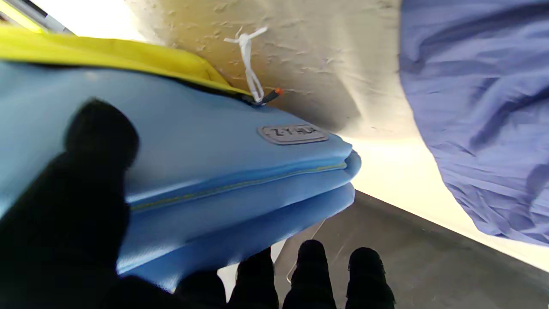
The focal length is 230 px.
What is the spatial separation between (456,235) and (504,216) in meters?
0.235

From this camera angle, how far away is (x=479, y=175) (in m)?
0.154

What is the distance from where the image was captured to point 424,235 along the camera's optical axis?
0.373 metres

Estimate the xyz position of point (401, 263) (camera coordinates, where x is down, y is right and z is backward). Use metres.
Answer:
(0.167, 0.219, -0.374)

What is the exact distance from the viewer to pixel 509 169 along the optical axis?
0.438ft

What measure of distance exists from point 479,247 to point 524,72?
34.5 cm

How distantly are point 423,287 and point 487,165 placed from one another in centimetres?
29.0

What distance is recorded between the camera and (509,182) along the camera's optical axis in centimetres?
14.1

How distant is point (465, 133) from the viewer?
13.7cm

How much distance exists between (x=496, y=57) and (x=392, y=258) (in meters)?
0.371

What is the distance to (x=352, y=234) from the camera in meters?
0.449

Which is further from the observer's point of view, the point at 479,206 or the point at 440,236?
the point at 440,236

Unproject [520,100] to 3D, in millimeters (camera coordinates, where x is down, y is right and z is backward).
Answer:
(-27, 117, -105)

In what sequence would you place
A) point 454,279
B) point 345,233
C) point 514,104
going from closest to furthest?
point 514,104
point 454,279
point 345,233

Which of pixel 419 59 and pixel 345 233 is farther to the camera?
pixel 345 233

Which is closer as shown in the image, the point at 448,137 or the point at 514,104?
the point at 514,104

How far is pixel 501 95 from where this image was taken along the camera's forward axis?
10.8cm

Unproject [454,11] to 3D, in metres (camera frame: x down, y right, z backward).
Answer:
(-0.063, 0.080, -0.097)

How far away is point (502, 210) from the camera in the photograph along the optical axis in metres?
0.160

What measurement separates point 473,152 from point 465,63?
6.3 centimetres

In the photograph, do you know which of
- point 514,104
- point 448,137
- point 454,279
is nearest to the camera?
point 514,104

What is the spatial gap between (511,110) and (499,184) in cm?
6.2

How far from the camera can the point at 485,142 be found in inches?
5.18
